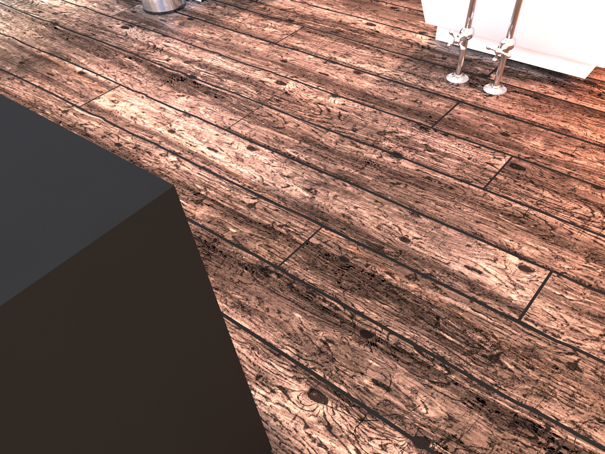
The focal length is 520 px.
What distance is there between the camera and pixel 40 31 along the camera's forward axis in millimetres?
2607

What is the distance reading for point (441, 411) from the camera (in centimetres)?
116

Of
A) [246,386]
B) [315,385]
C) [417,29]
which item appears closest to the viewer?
[246,386]

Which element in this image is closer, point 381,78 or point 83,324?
point 83,324

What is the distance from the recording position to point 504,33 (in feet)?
6.65

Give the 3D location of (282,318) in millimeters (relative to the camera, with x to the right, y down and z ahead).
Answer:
(-51, 180, 1343)

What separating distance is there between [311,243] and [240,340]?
365 millimetres

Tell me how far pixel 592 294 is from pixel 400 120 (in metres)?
0.90

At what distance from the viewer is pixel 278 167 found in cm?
176

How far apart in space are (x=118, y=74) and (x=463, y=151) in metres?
1.49

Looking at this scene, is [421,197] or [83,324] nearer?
[83,324]

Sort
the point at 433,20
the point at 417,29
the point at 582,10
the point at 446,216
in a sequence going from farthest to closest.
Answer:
the point at 417,29 → the point at 433,20 → the point at 582,10 → the point at 446,216

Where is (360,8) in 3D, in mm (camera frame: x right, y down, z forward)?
(288, -1185, 2593)

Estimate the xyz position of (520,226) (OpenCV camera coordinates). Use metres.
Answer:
(0.63, -0.06, 1.51)

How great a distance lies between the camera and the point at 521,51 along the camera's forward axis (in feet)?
6.78

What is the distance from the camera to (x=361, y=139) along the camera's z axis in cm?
184

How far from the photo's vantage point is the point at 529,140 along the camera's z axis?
1.78 metres

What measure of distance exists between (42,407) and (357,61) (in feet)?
6.71

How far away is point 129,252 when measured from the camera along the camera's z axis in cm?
46

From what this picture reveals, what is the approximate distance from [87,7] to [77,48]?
1.60ft

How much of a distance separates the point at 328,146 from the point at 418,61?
2.27 feet

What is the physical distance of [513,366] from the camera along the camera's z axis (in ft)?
4.00

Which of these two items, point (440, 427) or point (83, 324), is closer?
point (83, 324)
